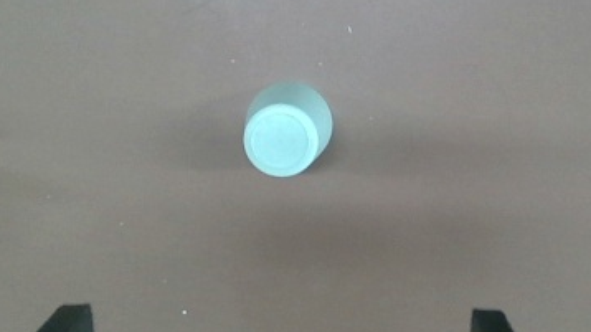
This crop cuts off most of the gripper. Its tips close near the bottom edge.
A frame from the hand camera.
How far to go forward till I'm level with the small light blue handleless tumbler (centimetres)? Just the number.
32.2
